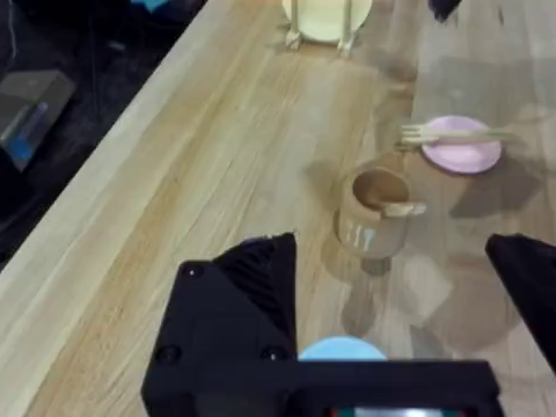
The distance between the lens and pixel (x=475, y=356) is 11.8 inches.
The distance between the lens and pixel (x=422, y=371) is 3.5 inches.
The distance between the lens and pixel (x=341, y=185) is 16.0 inches.
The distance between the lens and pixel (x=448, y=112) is 18.2 inches.
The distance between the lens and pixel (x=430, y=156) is 16.1 inches.
